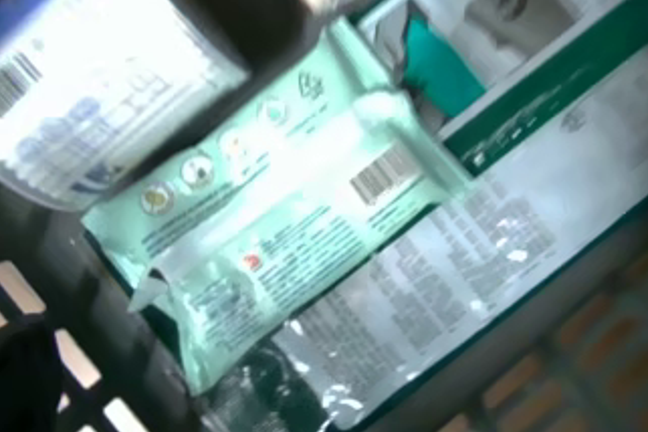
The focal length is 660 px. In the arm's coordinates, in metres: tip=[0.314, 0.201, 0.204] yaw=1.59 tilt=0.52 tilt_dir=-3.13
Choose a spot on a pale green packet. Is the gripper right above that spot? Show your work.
Pale green packet: at (338, 196)
Where the gripper would land: (365, 242)
Gap right in the picture ≈ -0.011 m
Gap up in the picture ≈ 0.017 m
Picture right, in the arm's axes = (cos(yaw), sin(yaw)) = (cos(1.59), sin(1.59)) = (-0.019, 1.000)
Picture up, in the arm's axes = (-sin(yaw), cos(yaw)) = (-1.000, -0.019)
Move = gap right × picture right + gap up × picture up = -0.011 × (-0.019, 1.000) + 0.017 × (-1.000, -0.019) = (-0.017, -0.011) m
Goal = tip + move = (0.314, 0.201) + (-0.017, -0.011) = (0.297, 0.190) m
Distance to move = √((-0.017)² + (-0.011)²) = 0.02025 m
Lined up (within 0.02 m)? 0.02025 ≥ 0.02, so no
